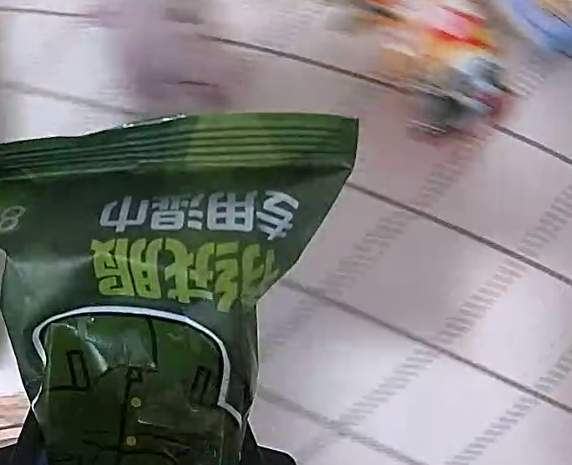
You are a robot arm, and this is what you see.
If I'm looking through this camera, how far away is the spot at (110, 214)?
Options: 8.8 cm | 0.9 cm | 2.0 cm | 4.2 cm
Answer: 8.8 cm
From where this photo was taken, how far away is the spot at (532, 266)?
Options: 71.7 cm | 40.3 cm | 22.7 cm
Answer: 22.7 cm
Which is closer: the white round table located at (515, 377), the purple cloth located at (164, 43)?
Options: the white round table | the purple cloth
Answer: the white round table
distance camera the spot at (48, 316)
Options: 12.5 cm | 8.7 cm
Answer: 8.7 cm
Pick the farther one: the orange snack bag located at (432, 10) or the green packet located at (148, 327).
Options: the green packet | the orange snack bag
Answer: the orange snack bag
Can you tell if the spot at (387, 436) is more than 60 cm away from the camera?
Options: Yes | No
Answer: No
